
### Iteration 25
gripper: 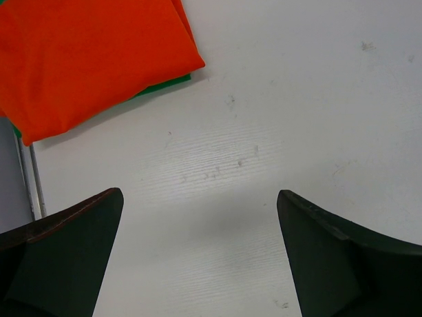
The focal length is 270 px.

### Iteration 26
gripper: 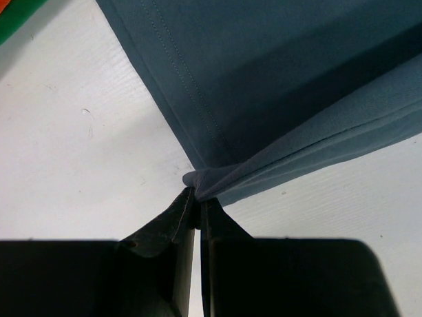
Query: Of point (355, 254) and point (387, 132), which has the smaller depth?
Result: Point (355, 254).

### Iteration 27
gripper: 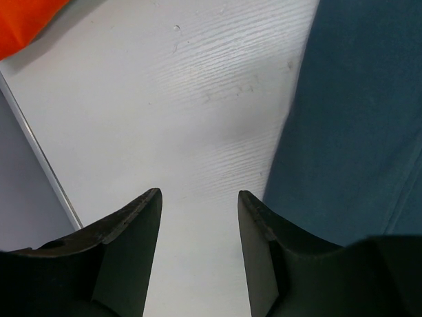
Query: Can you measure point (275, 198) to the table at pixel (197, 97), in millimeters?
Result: Roughly 123 mm.

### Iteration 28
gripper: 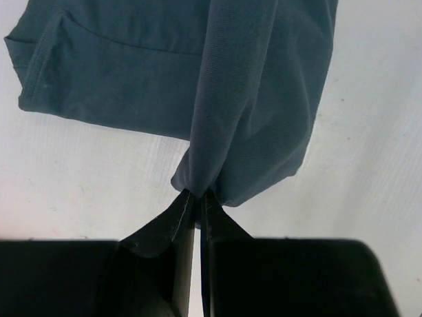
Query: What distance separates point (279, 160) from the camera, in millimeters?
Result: Roughly 180 mm.
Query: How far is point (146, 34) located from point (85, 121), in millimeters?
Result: Roughly 107 mm.
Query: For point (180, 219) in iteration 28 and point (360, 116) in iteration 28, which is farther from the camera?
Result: Point (360, 116) in iteration 28.
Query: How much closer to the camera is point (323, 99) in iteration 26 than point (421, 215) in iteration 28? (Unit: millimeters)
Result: 118 mm.
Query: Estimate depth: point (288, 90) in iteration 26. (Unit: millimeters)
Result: Roughly 173 mm.
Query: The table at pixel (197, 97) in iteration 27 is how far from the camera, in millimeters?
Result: Roughly 252 mm.
